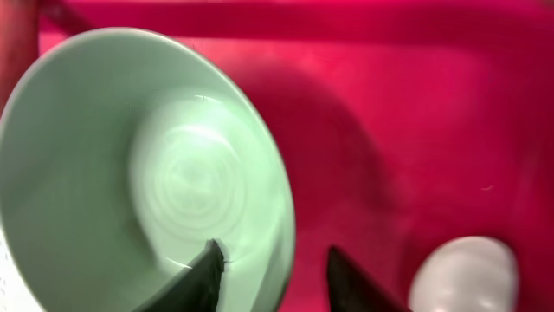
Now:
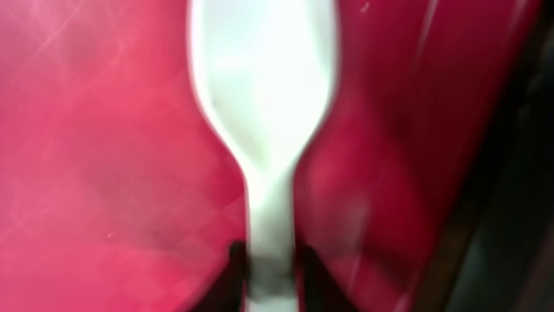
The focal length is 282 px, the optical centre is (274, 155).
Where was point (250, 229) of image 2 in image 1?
out of view
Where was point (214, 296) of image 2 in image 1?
on the gripper
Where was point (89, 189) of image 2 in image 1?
out of view
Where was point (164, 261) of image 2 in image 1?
out of view
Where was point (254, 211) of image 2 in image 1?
out of view
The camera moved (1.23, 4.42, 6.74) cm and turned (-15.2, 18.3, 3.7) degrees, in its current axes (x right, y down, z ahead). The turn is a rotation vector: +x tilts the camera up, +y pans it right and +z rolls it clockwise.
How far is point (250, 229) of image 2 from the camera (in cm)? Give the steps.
In image 1: out of view, so can't triangulate
Depth ≈ 8.7 cm
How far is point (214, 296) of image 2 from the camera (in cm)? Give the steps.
In image 1: it moves with the camera, so can't triangulate
Depth ≈ 6.0 cm
